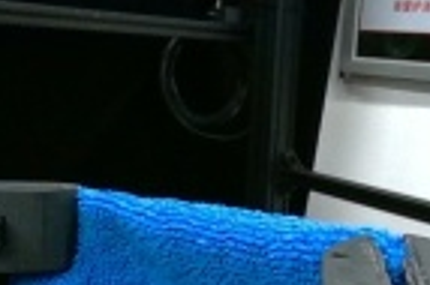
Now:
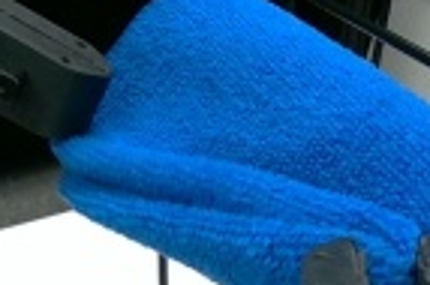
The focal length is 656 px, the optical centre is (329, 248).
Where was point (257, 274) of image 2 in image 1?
moved
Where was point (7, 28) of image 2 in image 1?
moved
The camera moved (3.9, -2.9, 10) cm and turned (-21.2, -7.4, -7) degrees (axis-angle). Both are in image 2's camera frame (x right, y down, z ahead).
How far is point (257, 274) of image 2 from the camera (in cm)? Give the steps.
In image 1: it moved, so can't triangulate
Depth by eye ≈ 12.7 cm
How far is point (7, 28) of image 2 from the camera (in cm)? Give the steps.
In image 1: it moved, so can't triangulate
Depth by eye ≈ 16.4 cm
